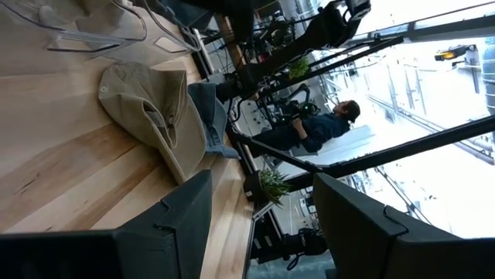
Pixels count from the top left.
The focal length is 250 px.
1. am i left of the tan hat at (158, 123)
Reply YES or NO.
NO
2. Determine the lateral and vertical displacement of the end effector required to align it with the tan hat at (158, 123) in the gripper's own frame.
13.9 cm left and 4.2 cm down
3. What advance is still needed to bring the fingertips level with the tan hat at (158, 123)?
approx. 24.6 cm
